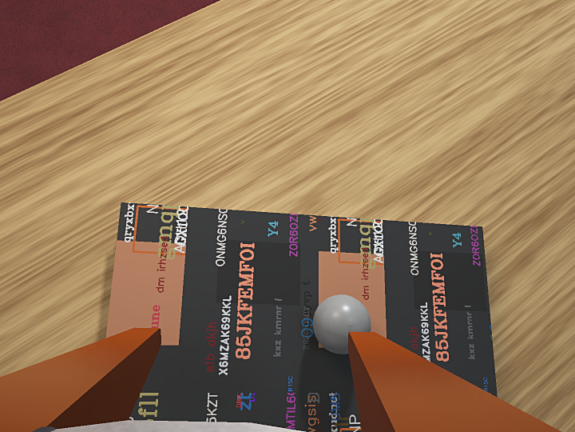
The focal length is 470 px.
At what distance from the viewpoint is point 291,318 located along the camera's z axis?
0.892ft

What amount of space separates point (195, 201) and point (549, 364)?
257 millimetres

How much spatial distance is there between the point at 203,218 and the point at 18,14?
1339mm

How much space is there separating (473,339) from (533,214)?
11.1cm

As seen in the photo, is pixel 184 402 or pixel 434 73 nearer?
pixel 184 402

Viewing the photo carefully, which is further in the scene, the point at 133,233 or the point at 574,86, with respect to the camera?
the point at 574,86

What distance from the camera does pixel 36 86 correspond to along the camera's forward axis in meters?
0.295

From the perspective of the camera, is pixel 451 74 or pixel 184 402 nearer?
pixel 184 402

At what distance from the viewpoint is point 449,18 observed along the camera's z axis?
369 millimetres

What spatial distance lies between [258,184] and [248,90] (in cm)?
6.7

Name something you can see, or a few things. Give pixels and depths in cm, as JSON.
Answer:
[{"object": "ball", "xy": [339, 322], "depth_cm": 24.5}, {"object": "book", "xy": [268, 297], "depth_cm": 27.2}]

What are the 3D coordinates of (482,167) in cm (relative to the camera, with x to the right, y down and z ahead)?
(14.1, -3.5, 34.2)

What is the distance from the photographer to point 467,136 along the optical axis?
34.6 centimetres

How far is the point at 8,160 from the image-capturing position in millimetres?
281

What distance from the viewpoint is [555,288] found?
0.329 metres

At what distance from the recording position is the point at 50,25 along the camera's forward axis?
1.298m

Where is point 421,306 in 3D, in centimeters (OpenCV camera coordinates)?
(8.2, 5.5, 28.8)

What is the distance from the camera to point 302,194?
1.019 ft
